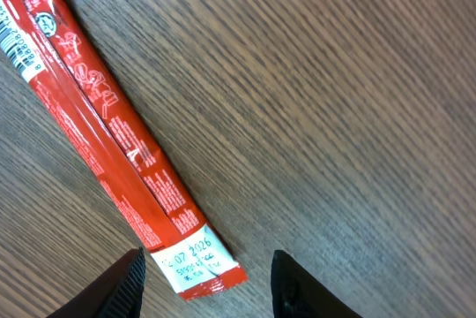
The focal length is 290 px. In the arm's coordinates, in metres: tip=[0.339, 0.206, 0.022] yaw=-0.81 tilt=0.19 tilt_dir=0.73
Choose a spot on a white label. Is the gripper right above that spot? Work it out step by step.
White label: at (197, 260)
Going straight down, the gripper lands at: (206, 226)
Error right in the image ≈ -0.005 m
Error up in the image ≈ -0.015 m
Image right, in the arm's axes = (cos(yaw), sin(yaw)) = (cos(-0.81), sin(-0.81)) = (0.689, -0.724)
Image up, in the arm's axes = (-sin(yaw), cos(yaw)) = (0.724, 0.689)
Move = error right × image right + error up × image up = -0.005 × (0.689, -0.724) + (-0.015) × (0.724, 0.689) = (-0.014, -0.007) m
Goal = tip + move = (0.339, 0.206) + (-0.014, -0.007) = (0.325, 0.199) m
Distance to move = √((-0.014)² + (-0.007)²) = 0.016 m
Lined up (within 0.02 m)? 0.016 < 0.02, so yes
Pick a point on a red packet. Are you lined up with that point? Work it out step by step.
Red packet: at (32, 26)
Going straight down, the gripper lands at: (206, 226)
Error right in the image ≈ -0.063 m
Error up in the image ≈ 0.077 m
Image right, in the arm's axes = (cos(yaw), sin(yaw)) = (cos(-0.81), sin(-0.81)) = (0.689, -0.724)
Image up, in the arm's axes = (-sin(yaw), cos(yaw)) = (0.724, 0.689)
Move = error right × image right + error up × image up = -0.063 × (0.689, -0.724) + 0.077 × (0.724, 0.689) = (0.012, 0.099) m
Goal = tip + move = (0.339, 0.206) + (0.012, 0.099) = (0.351, 0.305) m
Distance to move = √(0.012² + 0.099²) = 0.100 m
Lined up (within 0.02 m)? 0.100 ≥ 0.02, so no
